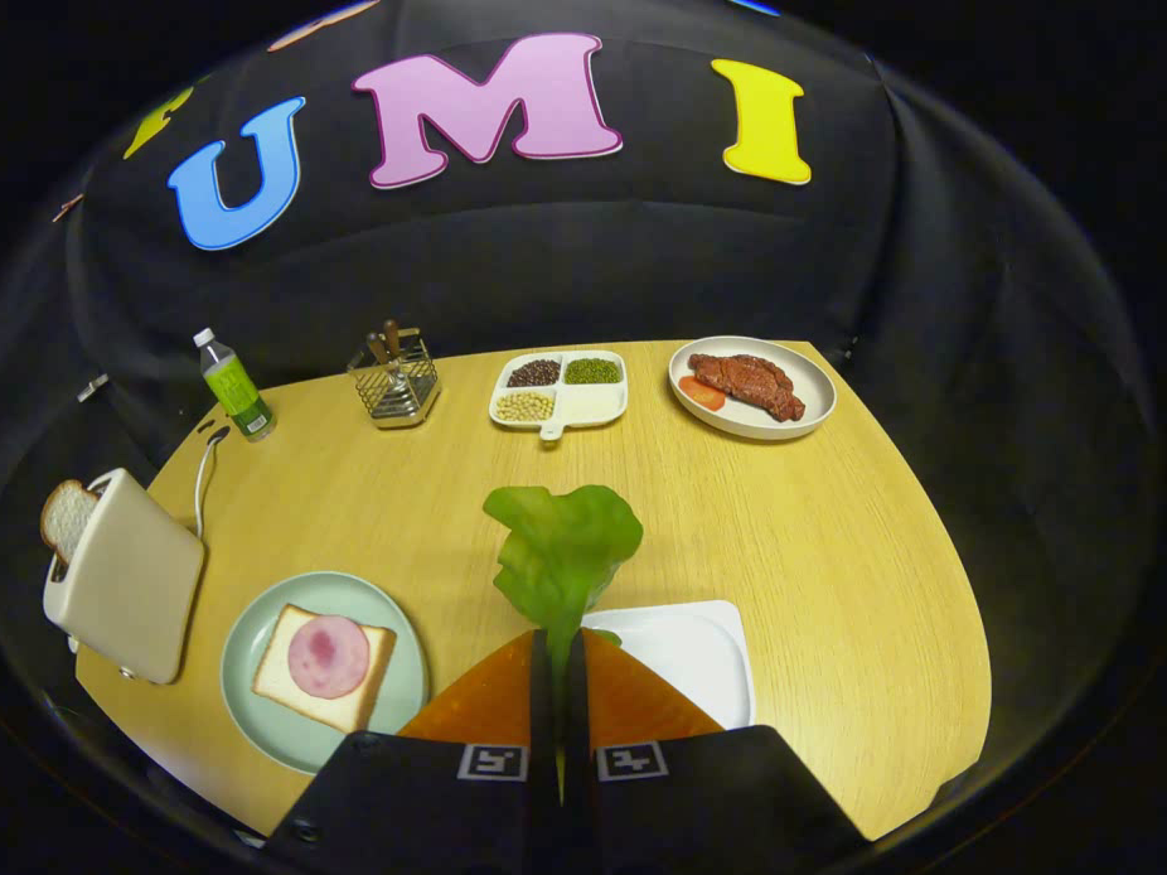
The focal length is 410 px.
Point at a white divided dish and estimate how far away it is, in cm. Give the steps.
Position in the image: (587, 405)
Edges: (492, 395), (626, 395)
Size in pixels = 626 − 492 = 134 px
Real size ≈ 16.6 cm
Distance = focal length × real size ÷ size in pixels = 410 × 16.6 ÷ 134 = 50.8 cm
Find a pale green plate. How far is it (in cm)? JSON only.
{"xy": [335, 594], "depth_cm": 30.1}
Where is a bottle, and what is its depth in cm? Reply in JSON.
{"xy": [229, 382], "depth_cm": 45.4}
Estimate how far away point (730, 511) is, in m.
0.34
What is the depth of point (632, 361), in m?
0.56
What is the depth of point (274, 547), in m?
0.37
